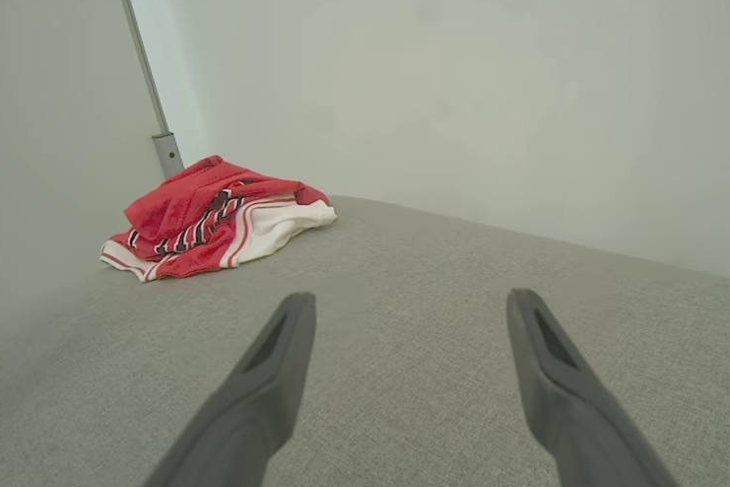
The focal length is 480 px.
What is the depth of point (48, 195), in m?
0.918
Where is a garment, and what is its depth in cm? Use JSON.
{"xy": [219, 217], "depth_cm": 47.5}
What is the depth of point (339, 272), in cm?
39.8
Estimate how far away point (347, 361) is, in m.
0.291
